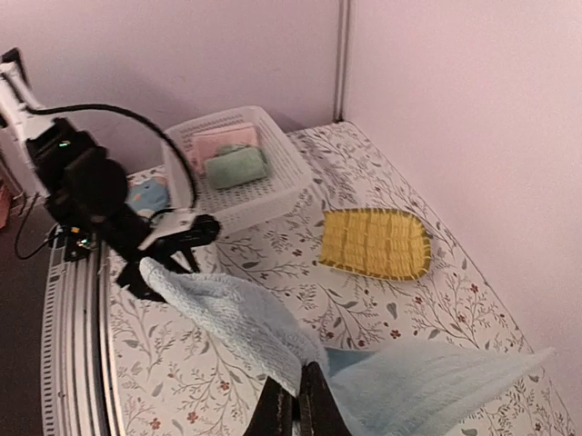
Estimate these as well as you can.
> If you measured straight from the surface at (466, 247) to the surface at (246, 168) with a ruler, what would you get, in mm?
around 508 mm
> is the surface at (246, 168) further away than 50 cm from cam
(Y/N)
Y
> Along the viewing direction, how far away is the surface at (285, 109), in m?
around 0.876 m
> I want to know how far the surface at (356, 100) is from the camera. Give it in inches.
around 32.4 in
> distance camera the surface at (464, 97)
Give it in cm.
around 47.1 cm
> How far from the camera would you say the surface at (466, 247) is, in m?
around 0.573 m
